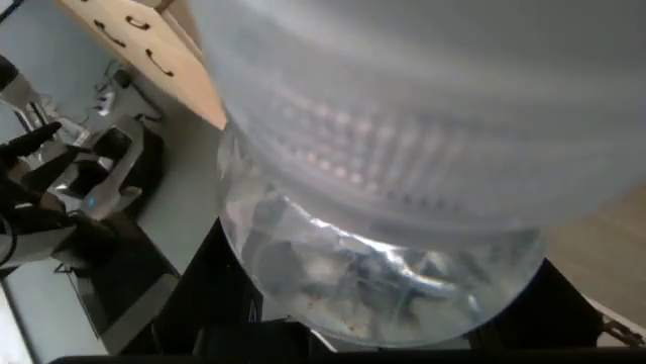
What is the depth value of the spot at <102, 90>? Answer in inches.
~89.2 in
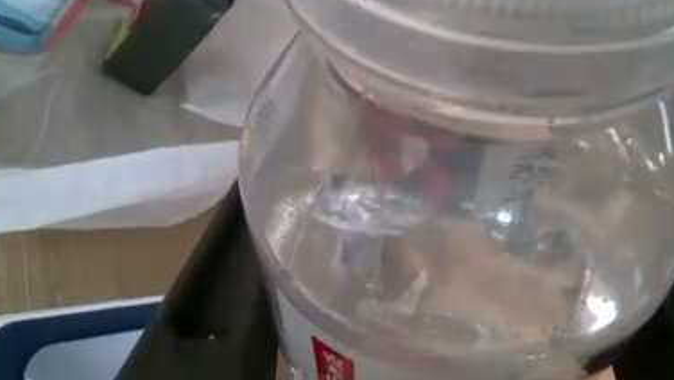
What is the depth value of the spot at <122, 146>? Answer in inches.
~14.5 in
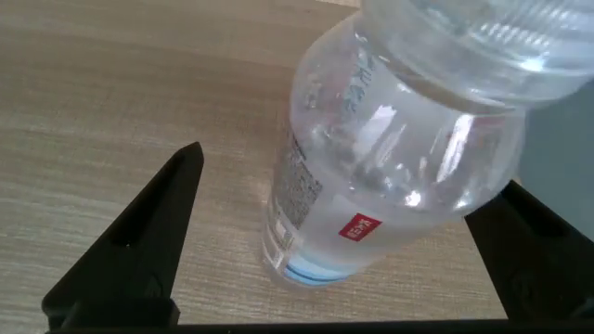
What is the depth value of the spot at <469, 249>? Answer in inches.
~8.8 in
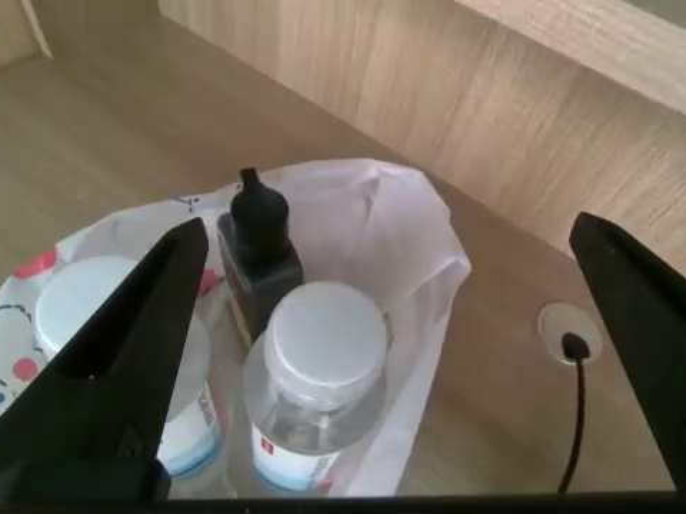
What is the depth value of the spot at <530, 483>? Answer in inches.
~12.1 in
